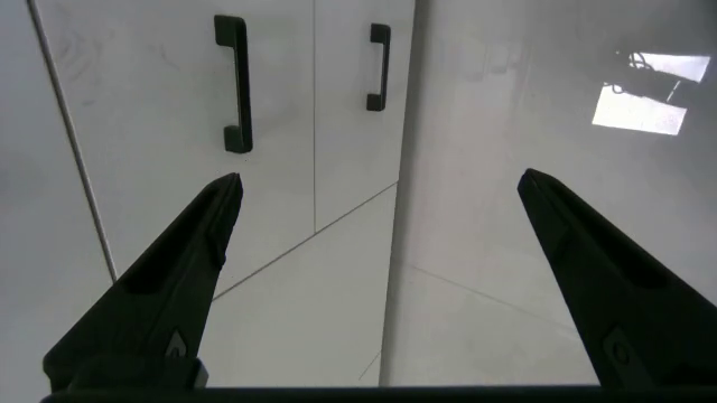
**Question:** Depth reading at the spot at pixel (615,293), in mm? No need to be exact. Reply in plain English.
**Answer:** The depth is 82 millimeters.

**Question:** The spot at pixel (210,75) or the spot at pixel (49,86), which one's closer? Reply in plain English.
**Answer:** The spot at pixel (49,86) is nearer the lens.

**Question:** Less than 700 millimeters from the camera: is that where the spot at pixel (595,100) is? (yes/no)
**Answer:** yes

**Question:** Find the depth of the spot at pixel (649,212). (in mm) No need to be exact. Reply in plain English.
**Answer:** Close to 475 millimeters.

